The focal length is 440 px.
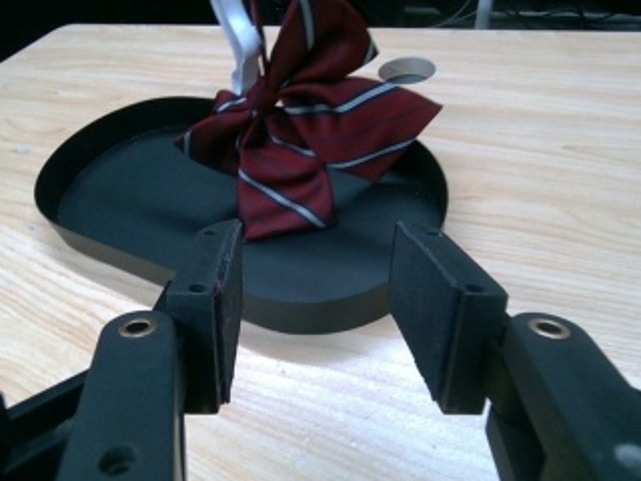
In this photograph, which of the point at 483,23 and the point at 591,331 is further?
the point at 483,23

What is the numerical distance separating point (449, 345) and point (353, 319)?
0.466 ft

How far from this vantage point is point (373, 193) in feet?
0.94

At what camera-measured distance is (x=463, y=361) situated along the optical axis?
80 mm

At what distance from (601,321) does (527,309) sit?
0.03 m

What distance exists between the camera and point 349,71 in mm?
236

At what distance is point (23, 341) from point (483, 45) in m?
0.43

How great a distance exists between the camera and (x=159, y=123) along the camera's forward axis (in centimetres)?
37.1

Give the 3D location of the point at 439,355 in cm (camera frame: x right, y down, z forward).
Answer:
(2.2, 2.1, 8.2)

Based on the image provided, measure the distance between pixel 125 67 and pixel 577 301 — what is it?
499 mm

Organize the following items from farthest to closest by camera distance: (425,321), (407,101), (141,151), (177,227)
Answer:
(141,151)
(177,227)
(407,101)
(425,321)

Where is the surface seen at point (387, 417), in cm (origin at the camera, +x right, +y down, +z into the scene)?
(2.9, 7.9, 19.6)

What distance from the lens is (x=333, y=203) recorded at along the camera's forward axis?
0.877ft

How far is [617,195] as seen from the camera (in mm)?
267

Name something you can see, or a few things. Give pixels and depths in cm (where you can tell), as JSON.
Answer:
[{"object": "tray", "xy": [109, 201], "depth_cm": 31.8}, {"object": "bare desk", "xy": [559, 201], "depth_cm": 26.9}, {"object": "bow tie", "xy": [299, 131]}]

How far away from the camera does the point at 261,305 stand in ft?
0.70

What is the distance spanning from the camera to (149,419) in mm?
51

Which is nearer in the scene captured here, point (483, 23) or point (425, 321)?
point (425, 321)
